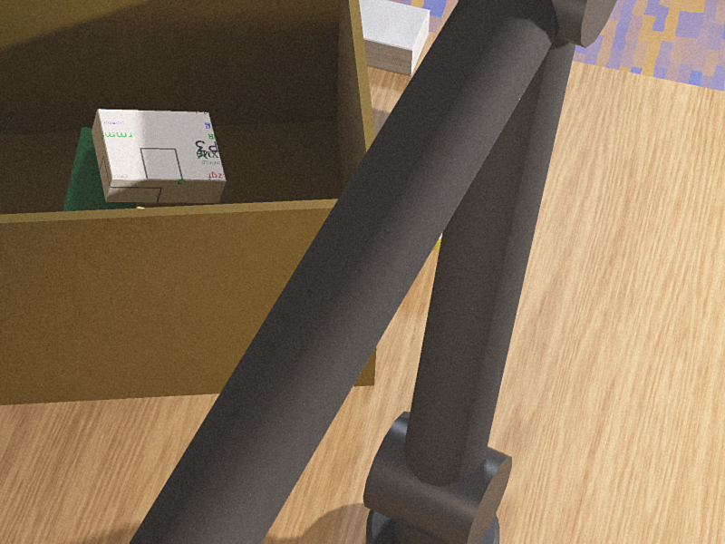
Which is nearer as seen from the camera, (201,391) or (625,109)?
(201,391)

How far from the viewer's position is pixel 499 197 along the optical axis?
1.217 meters

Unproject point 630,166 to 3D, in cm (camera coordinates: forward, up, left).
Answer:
(175.9, 9.4, -23.7)

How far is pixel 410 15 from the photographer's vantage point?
1.824m

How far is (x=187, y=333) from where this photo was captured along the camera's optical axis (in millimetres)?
1525

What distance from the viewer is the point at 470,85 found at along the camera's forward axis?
107.8 centimetres

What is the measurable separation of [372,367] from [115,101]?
0.354 metres

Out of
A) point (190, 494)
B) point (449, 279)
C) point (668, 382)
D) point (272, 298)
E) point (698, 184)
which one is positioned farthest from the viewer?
point (698, 184)

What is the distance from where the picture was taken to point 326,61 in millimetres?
1721

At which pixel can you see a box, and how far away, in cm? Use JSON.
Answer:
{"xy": [158, 157], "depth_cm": 154.5}

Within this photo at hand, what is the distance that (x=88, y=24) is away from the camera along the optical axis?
1.663 m

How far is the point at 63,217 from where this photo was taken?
4.638ft

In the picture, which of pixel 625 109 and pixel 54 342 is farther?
pixel 625 109

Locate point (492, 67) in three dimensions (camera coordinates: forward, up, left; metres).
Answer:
(1.084, 0.112, -0.071)

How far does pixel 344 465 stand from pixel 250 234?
0.219m

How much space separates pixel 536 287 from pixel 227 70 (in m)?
0.327

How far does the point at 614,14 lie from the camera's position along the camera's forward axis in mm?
3000

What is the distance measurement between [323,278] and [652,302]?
0.679 meters
